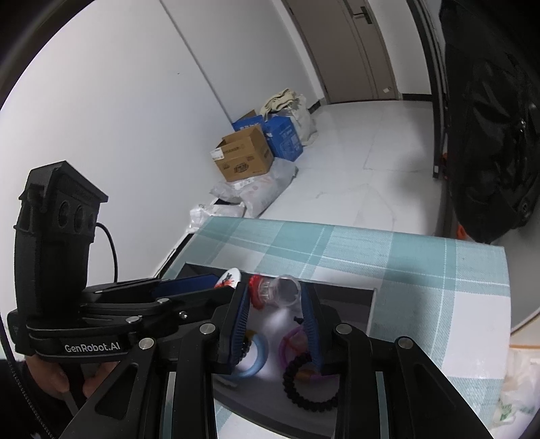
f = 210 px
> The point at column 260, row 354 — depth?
About 159 mm
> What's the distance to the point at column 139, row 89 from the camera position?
About 657 mm
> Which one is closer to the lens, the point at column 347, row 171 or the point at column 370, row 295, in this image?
The point at column 370, row 295
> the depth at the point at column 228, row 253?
About 280 mm
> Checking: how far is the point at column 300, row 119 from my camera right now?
About 1251 mm
